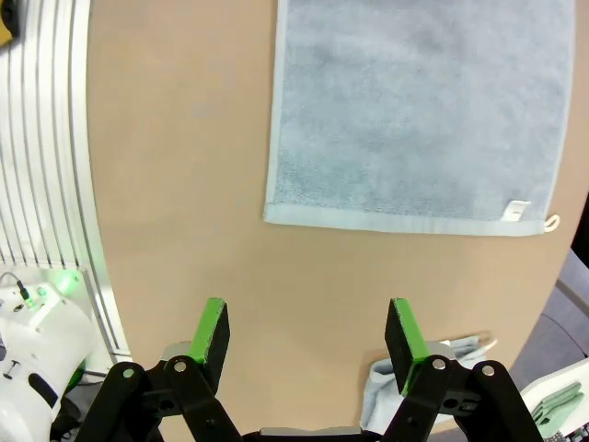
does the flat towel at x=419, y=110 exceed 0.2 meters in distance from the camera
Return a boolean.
True
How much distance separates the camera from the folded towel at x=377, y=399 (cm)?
40.6 centimeters.
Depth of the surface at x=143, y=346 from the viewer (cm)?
35.2 centimeters.
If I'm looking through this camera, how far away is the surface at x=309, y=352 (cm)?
37.8 centimeters.
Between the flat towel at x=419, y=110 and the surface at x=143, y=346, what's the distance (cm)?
39.0 centimeters.
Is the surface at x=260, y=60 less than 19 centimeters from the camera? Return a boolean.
False
